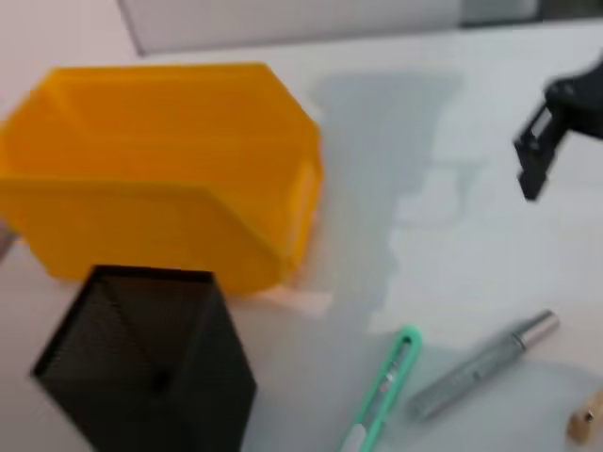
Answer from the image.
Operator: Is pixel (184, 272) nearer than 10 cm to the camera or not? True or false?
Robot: False.
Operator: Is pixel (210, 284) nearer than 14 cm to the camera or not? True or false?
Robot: False.
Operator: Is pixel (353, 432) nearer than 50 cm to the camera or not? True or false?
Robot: True.
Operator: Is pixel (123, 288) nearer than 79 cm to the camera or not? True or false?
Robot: True.
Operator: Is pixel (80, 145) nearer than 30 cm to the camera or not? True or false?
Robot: False.
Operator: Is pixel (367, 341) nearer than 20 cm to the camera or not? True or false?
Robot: False.
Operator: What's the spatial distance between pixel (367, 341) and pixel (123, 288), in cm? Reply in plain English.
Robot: I get 16.3 cm.
